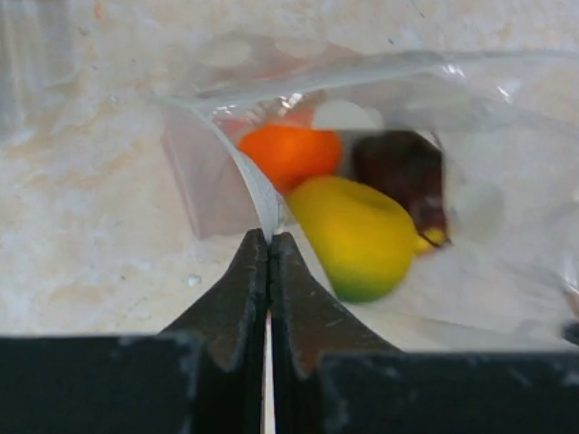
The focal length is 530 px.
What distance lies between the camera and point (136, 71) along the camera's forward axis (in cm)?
33.7

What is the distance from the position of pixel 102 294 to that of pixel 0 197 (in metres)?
0.085

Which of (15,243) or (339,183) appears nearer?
(339,183)

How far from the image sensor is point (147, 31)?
13.35 inches

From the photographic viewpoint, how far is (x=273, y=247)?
0.132 meters

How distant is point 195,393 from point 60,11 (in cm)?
34.6

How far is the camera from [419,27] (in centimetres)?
41.4

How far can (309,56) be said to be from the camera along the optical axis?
0.381 metres

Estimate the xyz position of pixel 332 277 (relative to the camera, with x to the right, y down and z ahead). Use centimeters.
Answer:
(2.1, 3.0, 26.8)

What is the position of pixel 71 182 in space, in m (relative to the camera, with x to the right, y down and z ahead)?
(-0.136, -0.022, 0.324)

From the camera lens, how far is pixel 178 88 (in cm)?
34.7

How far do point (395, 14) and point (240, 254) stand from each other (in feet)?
1.111

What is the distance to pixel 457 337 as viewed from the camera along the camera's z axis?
1.344 ft

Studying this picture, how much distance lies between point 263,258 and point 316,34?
297 mm

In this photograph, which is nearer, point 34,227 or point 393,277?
point 393,277

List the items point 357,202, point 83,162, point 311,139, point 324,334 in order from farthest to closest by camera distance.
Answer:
point 83,162 > point 311,139 > point 357,202 > point 324,334

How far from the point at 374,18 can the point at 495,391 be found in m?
0.405

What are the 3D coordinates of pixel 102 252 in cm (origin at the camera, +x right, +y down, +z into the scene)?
(-11.8, 2.2, 33.1)

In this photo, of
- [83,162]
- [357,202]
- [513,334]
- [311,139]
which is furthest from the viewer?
[513,334]

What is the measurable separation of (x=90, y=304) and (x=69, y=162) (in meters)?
0.090

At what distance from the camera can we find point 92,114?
328 millimetres

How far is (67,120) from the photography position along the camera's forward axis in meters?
0.322

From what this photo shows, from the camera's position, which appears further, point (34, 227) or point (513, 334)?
point (513, 334)
